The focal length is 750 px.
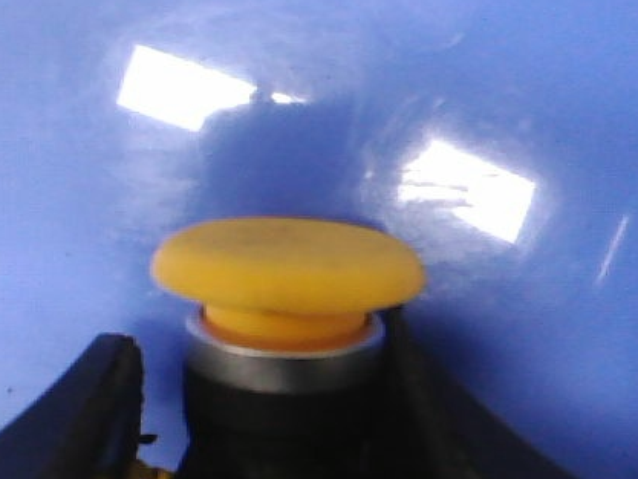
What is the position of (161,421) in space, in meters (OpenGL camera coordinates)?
(-0.027, -0.032, -0.130)

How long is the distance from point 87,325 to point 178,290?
0.026 m

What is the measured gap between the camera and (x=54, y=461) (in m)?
0.082

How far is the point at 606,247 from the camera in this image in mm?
123

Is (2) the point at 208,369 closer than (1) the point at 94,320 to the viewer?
Yes

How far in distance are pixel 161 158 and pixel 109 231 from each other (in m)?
0.016

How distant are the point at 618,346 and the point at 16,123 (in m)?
0.106

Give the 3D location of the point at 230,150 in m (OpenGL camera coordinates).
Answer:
(-0.015, 0.015, -0.123)

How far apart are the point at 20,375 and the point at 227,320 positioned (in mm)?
46

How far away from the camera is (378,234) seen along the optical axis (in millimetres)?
122

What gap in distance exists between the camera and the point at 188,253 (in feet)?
0.374

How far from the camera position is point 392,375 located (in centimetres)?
11.2

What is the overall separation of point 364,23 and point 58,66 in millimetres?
51

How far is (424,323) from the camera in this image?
0.413 feet

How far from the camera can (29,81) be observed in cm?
12.3

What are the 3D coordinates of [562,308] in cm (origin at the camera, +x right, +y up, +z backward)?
(3.9, -1.1, -12.5)

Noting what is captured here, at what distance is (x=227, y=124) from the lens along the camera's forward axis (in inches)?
4.81

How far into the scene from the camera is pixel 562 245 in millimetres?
123
